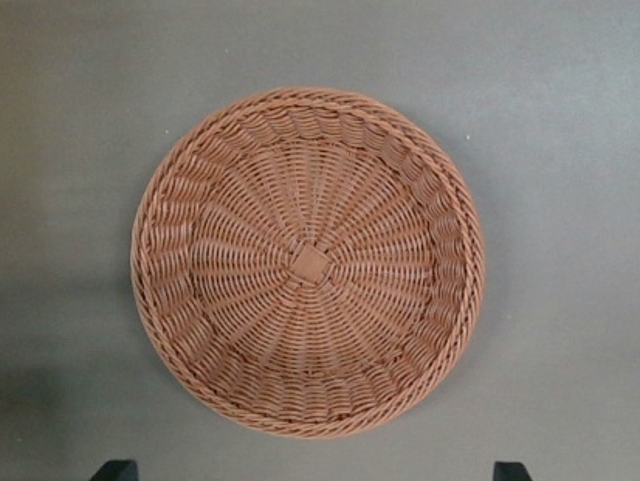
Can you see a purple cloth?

No

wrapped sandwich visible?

No

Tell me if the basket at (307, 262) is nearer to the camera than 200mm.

No

